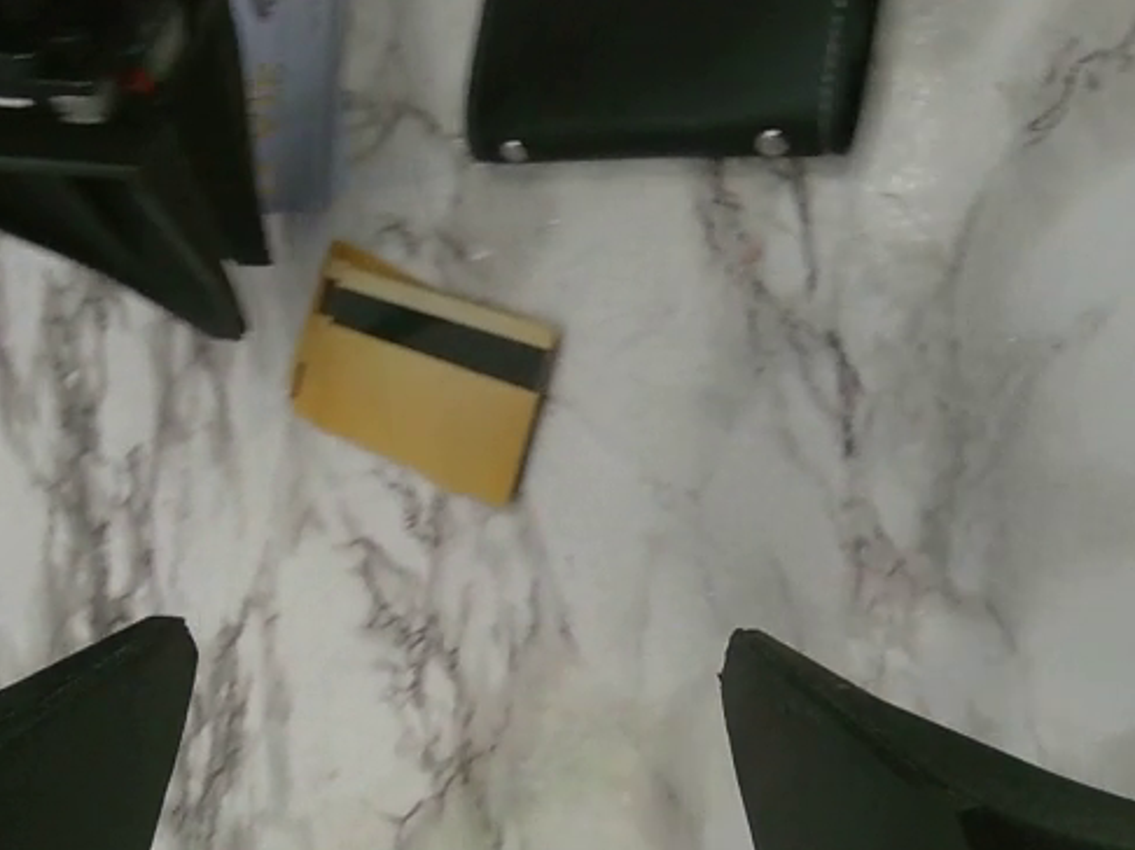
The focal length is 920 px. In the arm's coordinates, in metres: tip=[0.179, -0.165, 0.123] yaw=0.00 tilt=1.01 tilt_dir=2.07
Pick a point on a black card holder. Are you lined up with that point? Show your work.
Black card holder: pixel (603, 64)
Spot straight below the gripper: (719, 600)
Error right in the image ≈ -0.022 m
Error up in the image ≈ 0.136 m
Image right, in the arm's axes = (cos(yaw), sin(yaw)) = (cos(0.00), sin(0.00)) = (1.000, 0.000)
Image up, in the arm's axes = (-sin(yaw), cos(yaw)) = (0.000, 1.000)
Move = error right × image right + error up × image up = -0.022 × (1.000, 0.000) + 0.136 × (0.000, 1.000) = (-0.022, 0.136) m
Goal = tip + move = (0.179, -0.165) + (-0.022, 0.136) = (0.157, -0.029) m
Distance to move = √((-0.022)² + 0.136²) = 0.138 m
Lined up (within 0.02 m)? 0.138 ≥ 0.02, so no
